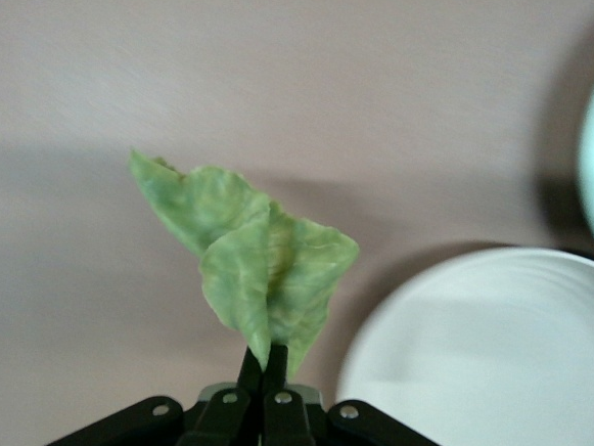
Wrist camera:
From the camera, how far is the lettuce seen at (258, 263)?
Answer:
0.139 meters, roughly.
does point (418, 300) exceed 0.1 meters in distance from the camera
(yes/no)
Answer:
Yes
Based on this photo, what's the distance between the lettuce seen at (258, 263) and point (6, 0)?
Answer:
It comes to 0.232 meters.
What is the depth separation between point (357, 67) and point (78, 336), the farther of the two?
Answer:
0.044 meters, approximately.
What's the distance to point (6, 0) from the camera position?
Answer:
Close to 0.231 meters.
Can you tell how far point (452, 137) is from the camera?
Answer:
Around 0.230 meters.
